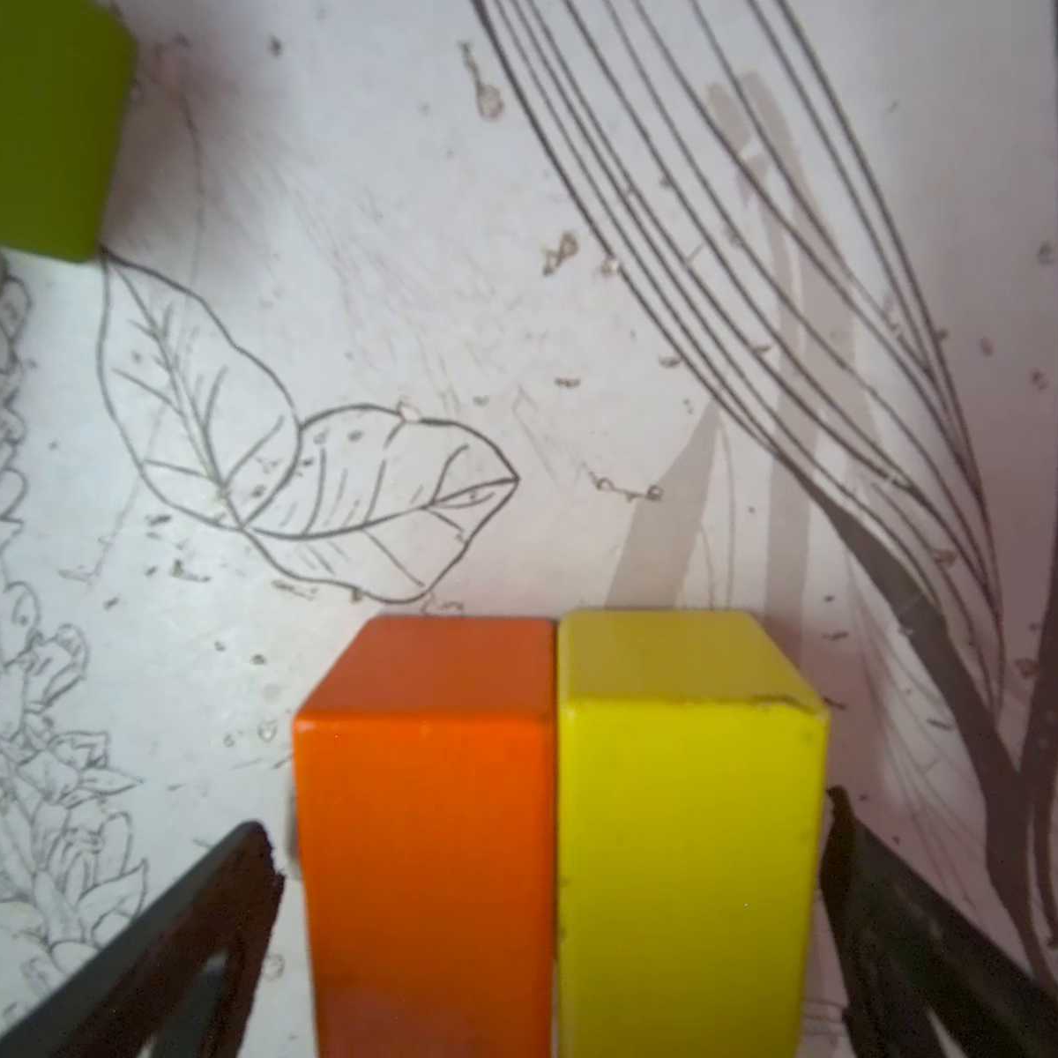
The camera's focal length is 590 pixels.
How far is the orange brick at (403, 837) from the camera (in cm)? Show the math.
True size ≈ 2.9 cm
Edge pixels: (299, 837), (554, 837)
Size in pixels = 554 − 299 = 255 px
Distance = focal length × true size ÷ size in pixels = 590 × 2.9 ÷ 255 = 6.7 cm
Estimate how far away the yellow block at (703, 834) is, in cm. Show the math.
True size ≈ 2.9 cm
Edge pixels: (558, 834), (819, 834)
Size in pixels = 819 − 558 = 261 px
Distance = focal length × true size ÷ size in pixels = 590 × 2.9 ÷ 261 = 6.6 cm
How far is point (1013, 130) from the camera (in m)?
0.080
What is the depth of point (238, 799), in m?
0.101
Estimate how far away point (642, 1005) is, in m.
0.071
